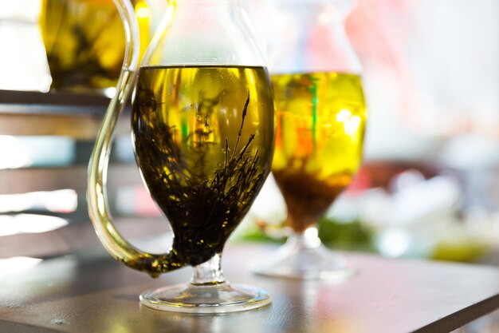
the yellow-green liquid at column 202, row 149 vs the goblet with olive oil at column 313, row 164, which is further away
A: the goblet with olive oil
B: the yellow-green liquid
A: the goblet with olive oil
Please compute the straight-line distance between the goblet foot at column 206, row 298 and the yellow-green liquid at column 202, row 149.
A: 5.4 in
B: 2.8 in
B: 2.8 in
What's the distance from my viewpoint to the goblet foot at column 206, row 298?
A: 23.4 in
B: 46.8 in
A: 23.4 in
Please report the distance between the lens and the spot at pixel column 307, row 100.
A: 4.1 in
B: 14.6 in
C: 27.5 in
D: 7.8 in
C: 27.5 in
How far do you reckon the spot at pixel column 8, row 232 is from the goblet with olive oil at column 313, row 164?
A: 4.1 in
B: 6.9 in
C: 19.9 in
D: 11.7 in
B: 6.9 in
Is the spot at pixel column 311, row 223 nearer the camera than the spot at pixel column 198, row 243, or is it the reverse?
A: the spot at pixel column 311, row 223
B: the spot at pixel column 198, row 243
B: the spot at pixel column 198, row 243
How far from the camera would you say the spot at pixel column 8, row 232 is?
A: 44.3 in
B: 28.0 in
C: 70.1 in
D: 17.7 in
B: 28.0 in
